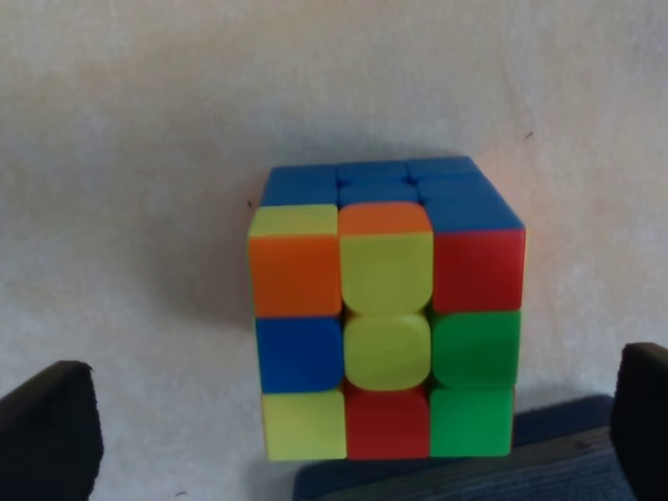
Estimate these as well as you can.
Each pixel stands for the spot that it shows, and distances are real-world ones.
[request] Calculate the distance from pixel (638, 110) to pixel (581, 398).
[reply] Approx. 90 mm.
[request] Calculate the distance from pixel (316, 190) to pixel (174, 406).
[reply] Approx. 97 mm.
[request] Calculate the distance from pixel (463, 289) to pixel (248, 350).
[reply] Approx. 94 mm.
